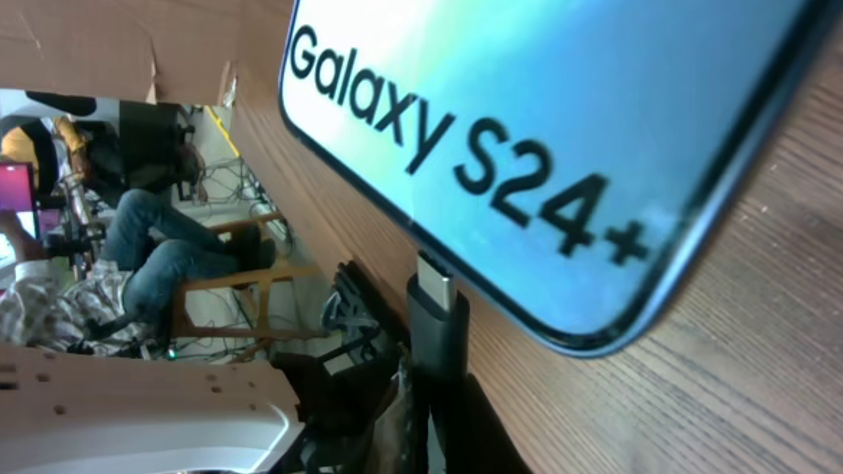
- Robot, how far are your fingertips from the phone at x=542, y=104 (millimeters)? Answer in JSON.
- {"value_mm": 68}
